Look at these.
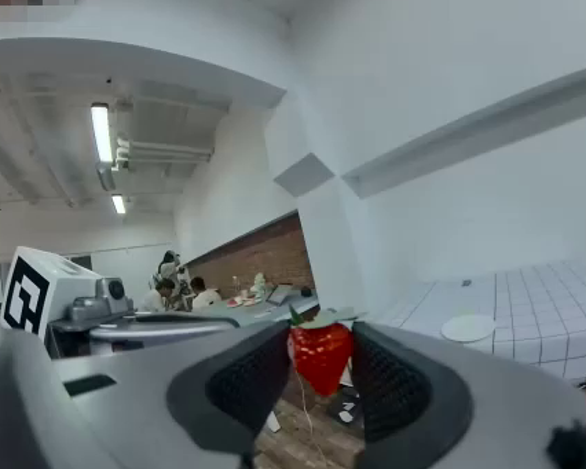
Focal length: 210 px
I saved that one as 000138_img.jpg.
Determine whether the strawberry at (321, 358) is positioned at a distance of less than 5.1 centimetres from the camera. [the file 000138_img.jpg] no
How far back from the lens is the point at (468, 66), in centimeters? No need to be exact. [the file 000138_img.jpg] Seen from the camera, the point at (468, 66) lies at a depth of 53 centimetres.
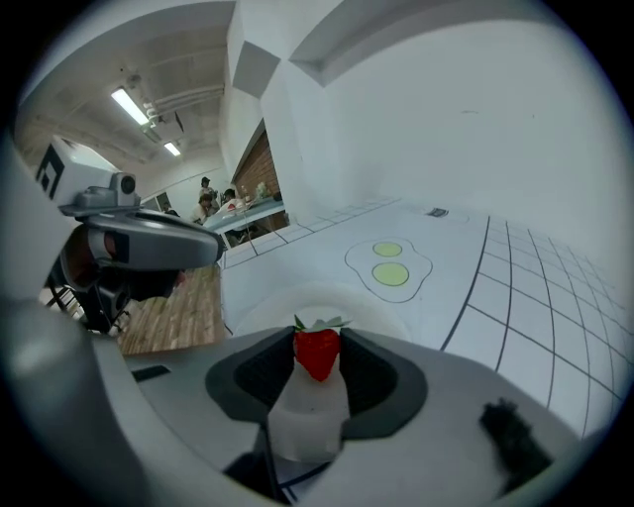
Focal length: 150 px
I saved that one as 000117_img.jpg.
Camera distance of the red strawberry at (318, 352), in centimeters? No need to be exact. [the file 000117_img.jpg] Along the camera's viewing axis, the red strawberry at (318, 352) is 9 centimetres out.
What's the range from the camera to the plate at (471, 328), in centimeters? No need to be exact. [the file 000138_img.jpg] As far as I can tell, the plate at (471, 328) is 43 centimetres from the camera.
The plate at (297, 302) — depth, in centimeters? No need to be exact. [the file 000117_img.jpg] The photo places the plate at (297, 302) at a depth of 15 centimetres.
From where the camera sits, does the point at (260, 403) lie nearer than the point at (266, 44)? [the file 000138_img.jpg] yes
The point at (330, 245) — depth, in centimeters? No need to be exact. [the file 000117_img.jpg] In camera coordinates, the point at (330, 245) has a depth of 28 centimetres.
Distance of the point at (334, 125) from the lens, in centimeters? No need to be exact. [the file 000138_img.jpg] The depth of the point at (334, 125) is 114 centimetres.
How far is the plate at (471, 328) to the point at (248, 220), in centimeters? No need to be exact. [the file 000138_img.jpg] Straight-line distance, the plate at (471, 328) to the point at (248, 220): 200 centimetres.
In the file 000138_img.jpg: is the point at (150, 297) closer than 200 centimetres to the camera no
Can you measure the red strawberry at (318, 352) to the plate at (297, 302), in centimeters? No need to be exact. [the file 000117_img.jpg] A straight line from the red strawberry at (318, 352) to the plate at (297, 302) would be 7 centimetres long.
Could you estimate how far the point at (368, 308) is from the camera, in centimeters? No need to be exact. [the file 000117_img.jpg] The point at (368, 308) sits 14 centimetres from the camera.
